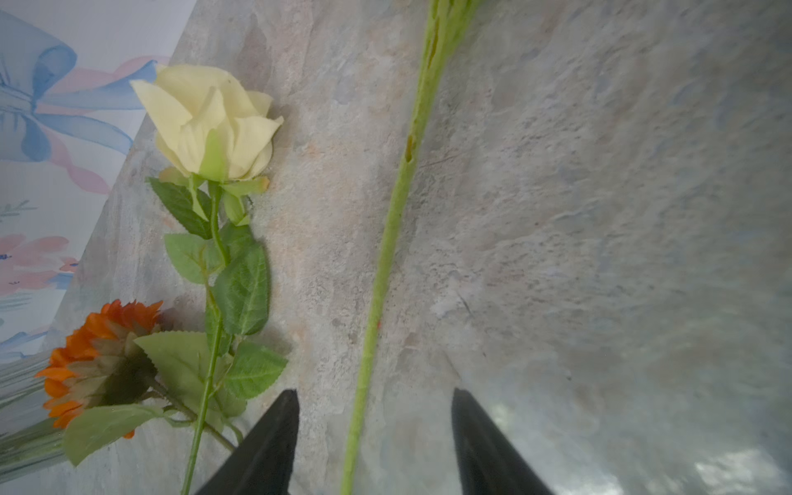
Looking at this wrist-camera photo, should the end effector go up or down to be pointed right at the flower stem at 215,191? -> up
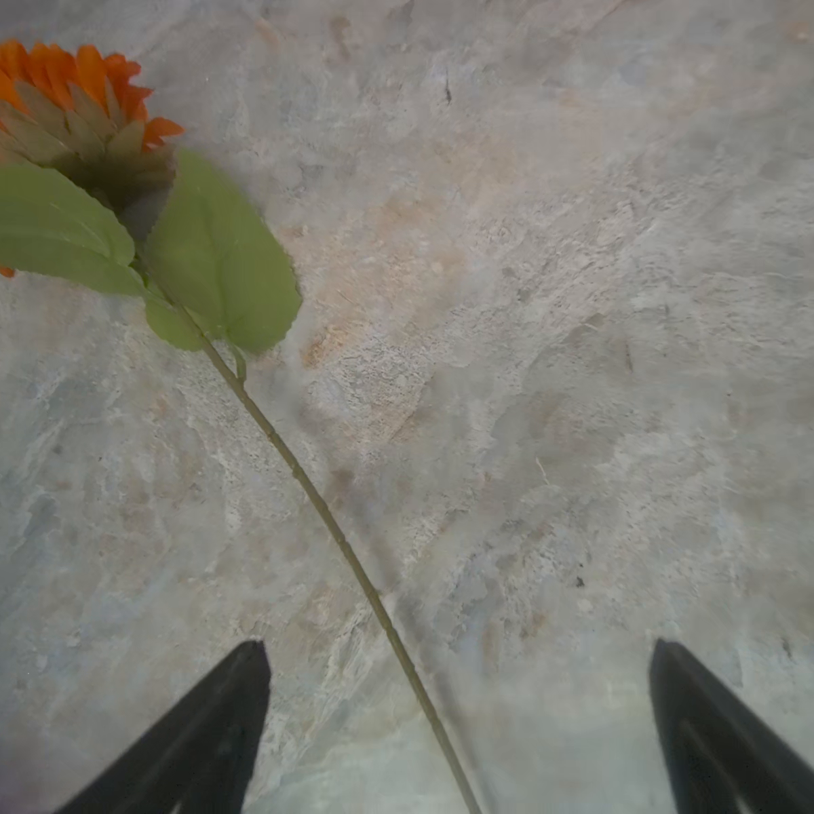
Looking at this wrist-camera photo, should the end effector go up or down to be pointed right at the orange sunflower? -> up
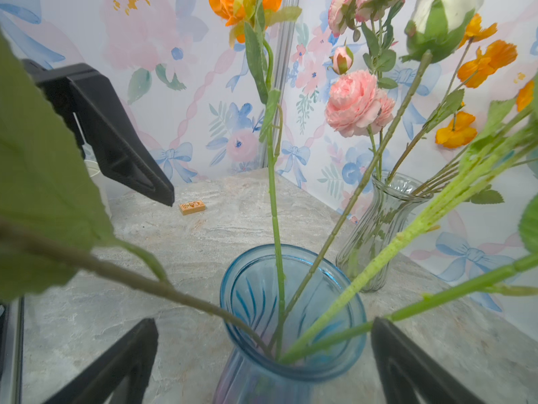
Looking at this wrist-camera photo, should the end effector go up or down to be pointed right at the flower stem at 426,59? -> up
